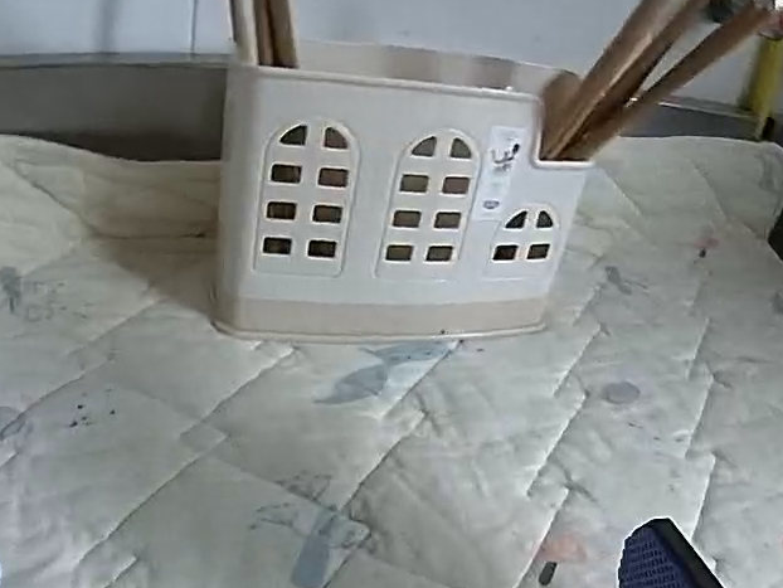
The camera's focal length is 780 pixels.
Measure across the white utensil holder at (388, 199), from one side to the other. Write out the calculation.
True span ≈ 15.6 cm
Opposite edges: (396, 338), (412, 49)
Span in pixels = sqrt((412 - 396)^2 + (338 - 49)^2) = 289 px
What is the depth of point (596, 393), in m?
0.394
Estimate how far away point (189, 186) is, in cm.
44.3
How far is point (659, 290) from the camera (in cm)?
50.3
